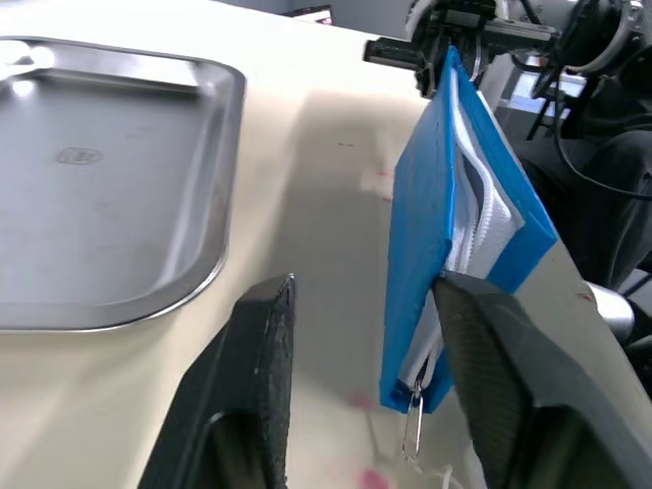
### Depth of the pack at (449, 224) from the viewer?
0.106 meters

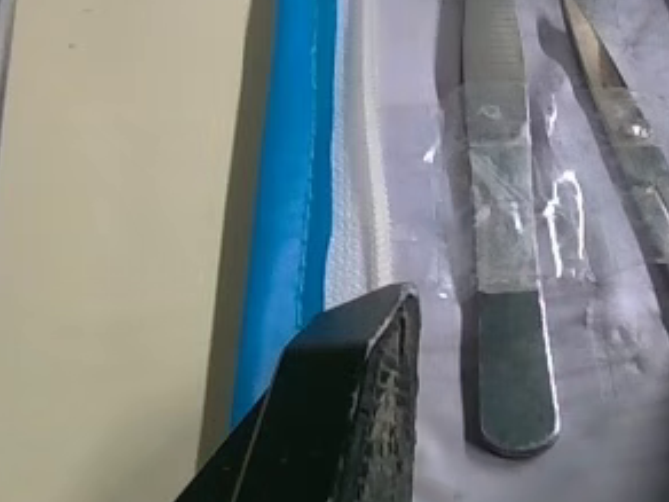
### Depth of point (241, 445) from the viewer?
0.074 meters

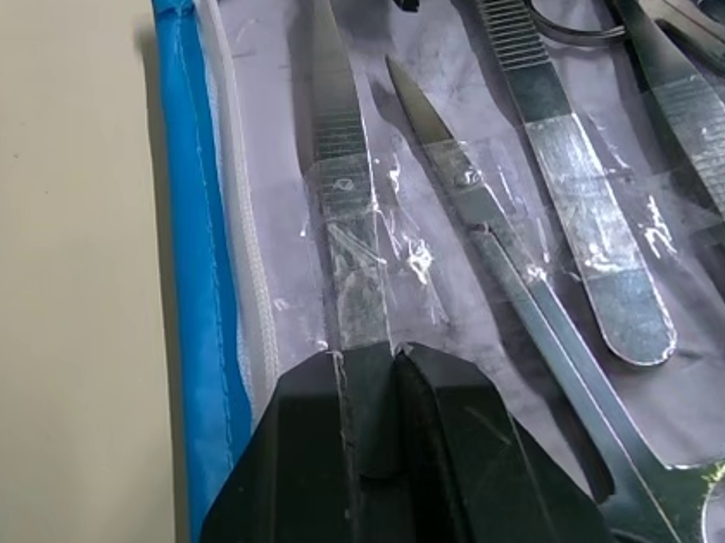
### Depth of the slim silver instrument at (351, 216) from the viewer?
0.117 meters

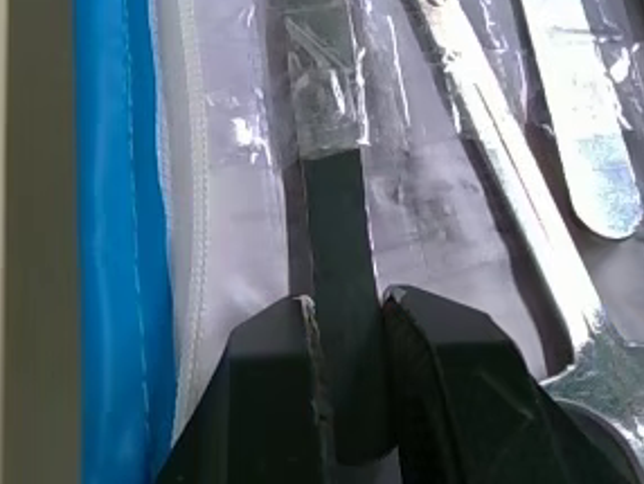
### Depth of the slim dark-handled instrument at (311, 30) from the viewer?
0.124 meters

